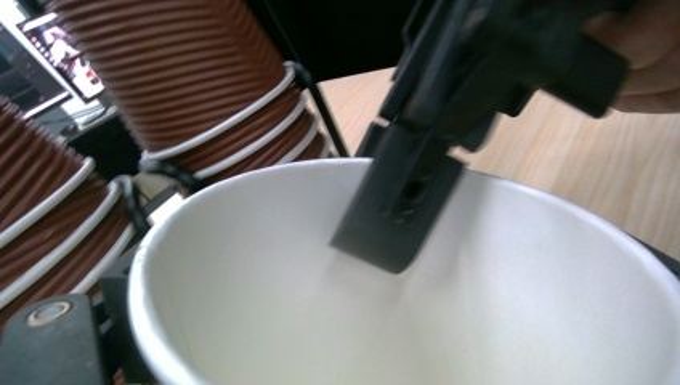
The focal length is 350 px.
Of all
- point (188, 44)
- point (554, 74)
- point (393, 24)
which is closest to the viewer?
point (554, 74)

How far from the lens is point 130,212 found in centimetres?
13.9

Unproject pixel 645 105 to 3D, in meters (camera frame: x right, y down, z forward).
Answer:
(0.105, -0.030, 0.118)

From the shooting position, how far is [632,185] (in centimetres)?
19.6

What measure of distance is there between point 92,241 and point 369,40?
4.345 feet

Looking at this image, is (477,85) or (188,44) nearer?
(477,85)

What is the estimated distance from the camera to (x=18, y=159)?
0.389 feet

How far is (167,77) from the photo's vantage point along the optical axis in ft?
0.467

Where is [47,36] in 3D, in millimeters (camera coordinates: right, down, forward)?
(-1256, -671, 1481)

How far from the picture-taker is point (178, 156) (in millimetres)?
155

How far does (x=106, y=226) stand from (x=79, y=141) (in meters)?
0.923

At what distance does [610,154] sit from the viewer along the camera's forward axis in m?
0.220

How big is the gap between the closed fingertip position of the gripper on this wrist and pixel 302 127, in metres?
0.081

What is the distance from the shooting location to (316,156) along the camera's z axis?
0.185 meters

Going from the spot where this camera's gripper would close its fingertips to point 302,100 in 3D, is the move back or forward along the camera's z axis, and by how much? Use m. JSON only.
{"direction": "forward", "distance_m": 0.070}

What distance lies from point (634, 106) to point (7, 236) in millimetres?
215

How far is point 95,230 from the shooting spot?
13.5 cm

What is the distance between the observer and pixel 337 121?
470 mm

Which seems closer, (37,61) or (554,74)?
(554,74)

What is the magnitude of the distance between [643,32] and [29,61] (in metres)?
2.036

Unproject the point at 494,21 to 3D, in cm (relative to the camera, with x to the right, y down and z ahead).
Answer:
(2.9, -3.2, 6.5)

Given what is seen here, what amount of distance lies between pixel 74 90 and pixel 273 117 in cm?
188.6

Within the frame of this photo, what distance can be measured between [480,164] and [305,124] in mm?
154

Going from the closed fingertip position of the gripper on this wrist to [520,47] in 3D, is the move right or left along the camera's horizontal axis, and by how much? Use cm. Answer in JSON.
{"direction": "right", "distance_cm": 2.5}

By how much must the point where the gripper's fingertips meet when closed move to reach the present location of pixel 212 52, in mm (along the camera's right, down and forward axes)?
(-63, -66, 31)

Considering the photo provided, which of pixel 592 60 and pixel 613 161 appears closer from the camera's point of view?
pixel 592 60

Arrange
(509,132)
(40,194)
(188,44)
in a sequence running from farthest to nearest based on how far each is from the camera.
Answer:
(509,132) → (188,44) → (40,194)
